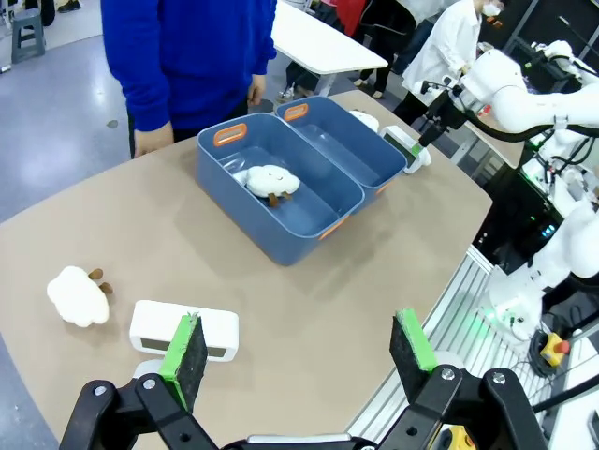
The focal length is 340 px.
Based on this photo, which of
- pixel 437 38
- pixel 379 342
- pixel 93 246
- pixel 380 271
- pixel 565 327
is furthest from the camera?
pixel 565 327

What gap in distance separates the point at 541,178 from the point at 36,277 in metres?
2.185

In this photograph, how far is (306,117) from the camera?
81.1cm

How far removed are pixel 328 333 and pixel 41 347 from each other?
1.411 feet

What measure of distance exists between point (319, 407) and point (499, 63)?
76.6 centimetres

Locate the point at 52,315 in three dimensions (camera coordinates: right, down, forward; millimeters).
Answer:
(-346, 120, 378)

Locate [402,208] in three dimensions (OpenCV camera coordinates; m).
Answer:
(0.246, -0.051, 0.777)

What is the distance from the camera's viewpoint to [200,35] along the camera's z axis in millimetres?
593

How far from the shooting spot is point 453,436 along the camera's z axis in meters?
0.563

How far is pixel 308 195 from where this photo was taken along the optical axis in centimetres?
68.8

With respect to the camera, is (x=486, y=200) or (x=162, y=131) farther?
(x=486, y=200)

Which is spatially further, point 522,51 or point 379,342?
point 522,51

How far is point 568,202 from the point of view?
1.647 m

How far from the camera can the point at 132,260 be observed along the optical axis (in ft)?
1.567

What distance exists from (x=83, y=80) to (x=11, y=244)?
231.0cm

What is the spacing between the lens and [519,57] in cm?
329.7

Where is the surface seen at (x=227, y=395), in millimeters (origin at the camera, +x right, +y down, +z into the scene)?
(-95, 220, 410)

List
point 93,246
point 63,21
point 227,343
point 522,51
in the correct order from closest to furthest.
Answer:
point 227,343
point 93,246
point 63,21
point 522,51

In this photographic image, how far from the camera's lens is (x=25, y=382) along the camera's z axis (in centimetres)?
30.9

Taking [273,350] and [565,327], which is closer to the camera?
[273,350]

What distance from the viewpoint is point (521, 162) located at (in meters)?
1.737

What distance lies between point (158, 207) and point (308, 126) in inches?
17.75

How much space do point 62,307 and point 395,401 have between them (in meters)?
0.636
